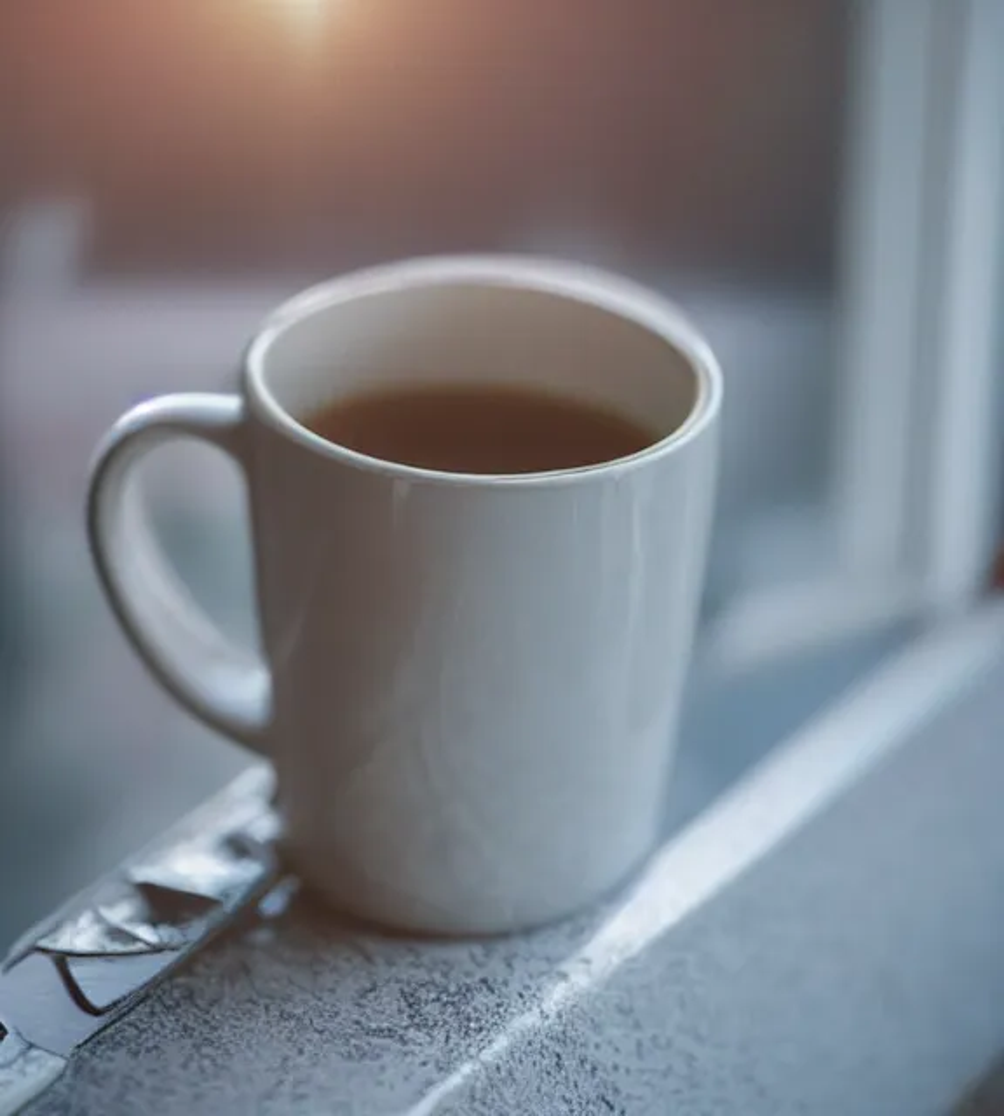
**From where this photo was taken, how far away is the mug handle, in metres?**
0.452

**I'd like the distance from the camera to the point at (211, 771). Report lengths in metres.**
0.517

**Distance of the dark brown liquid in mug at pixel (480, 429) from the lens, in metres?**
0.445

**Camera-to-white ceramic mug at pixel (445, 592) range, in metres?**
0.395

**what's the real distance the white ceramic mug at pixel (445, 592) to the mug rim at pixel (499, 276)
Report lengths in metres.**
0.077

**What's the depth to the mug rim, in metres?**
0.446

